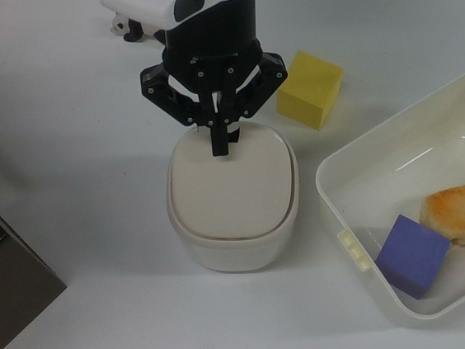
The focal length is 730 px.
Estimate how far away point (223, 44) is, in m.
0.57
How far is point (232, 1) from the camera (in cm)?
56.7
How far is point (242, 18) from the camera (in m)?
0.57
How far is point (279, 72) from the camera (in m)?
0.63
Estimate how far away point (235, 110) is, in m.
0.66
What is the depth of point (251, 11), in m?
0.58
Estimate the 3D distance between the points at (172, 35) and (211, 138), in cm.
12.7
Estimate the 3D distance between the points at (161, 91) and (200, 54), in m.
0.07
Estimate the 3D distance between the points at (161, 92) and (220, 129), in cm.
6.9
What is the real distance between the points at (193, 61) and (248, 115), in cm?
7.7
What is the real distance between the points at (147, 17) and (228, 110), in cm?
16.6
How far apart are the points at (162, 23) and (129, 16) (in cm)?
2.9
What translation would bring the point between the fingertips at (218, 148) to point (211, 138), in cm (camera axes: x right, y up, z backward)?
-0.5, 1.1, 1.9
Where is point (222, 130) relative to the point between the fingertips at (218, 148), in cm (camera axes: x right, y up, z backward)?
0.6, 1.8, 2.8
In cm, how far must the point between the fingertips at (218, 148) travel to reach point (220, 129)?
3.5
